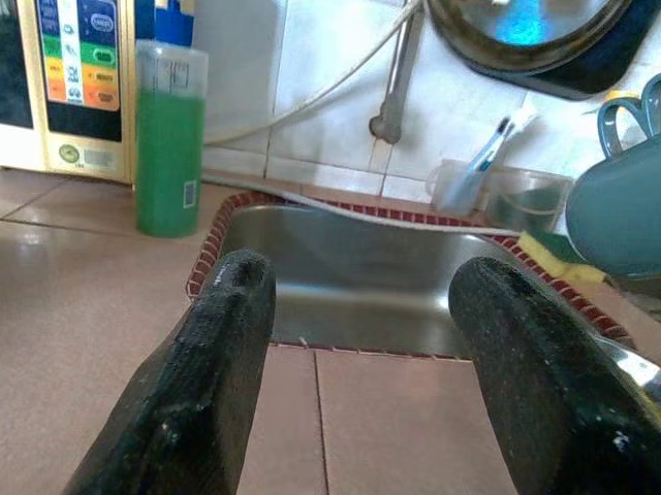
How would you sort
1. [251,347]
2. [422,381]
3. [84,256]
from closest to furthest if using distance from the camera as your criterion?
[251,347] → [422,381] → [84,256]

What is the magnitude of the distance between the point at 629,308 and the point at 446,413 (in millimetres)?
334

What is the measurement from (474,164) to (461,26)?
189mm

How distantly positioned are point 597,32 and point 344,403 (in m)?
0.59

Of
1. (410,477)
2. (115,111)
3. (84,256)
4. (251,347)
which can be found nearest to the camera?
(251,347)

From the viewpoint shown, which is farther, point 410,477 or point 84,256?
point 84,256

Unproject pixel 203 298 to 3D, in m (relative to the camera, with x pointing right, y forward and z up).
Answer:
(-0.024, 0.079, -0.010)

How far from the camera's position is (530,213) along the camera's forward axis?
1.948 ft

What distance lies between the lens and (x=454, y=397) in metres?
0.28

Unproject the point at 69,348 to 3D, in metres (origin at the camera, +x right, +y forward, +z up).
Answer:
(-0.159, 0.251, -0.062)

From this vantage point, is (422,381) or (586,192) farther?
(422,381)

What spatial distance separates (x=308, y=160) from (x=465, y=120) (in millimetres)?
255

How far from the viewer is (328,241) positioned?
61.9 cm

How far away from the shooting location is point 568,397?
60mm

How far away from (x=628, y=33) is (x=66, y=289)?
0.74 m

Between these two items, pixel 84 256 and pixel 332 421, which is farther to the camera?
pixel 84 256

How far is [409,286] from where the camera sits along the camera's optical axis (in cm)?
66.6

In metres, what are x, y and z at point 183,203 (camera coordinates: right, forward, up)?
(-0.142, 0.399, 0.041)

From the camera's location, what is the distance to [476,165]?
0.62 m

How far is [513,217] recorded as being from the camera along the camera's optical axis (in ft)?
1.98

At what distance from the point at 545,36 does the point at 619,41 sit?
0.13 m

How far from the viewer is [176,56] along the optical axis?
346 millimetres

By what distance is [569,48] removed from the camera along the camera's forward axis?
559 mm
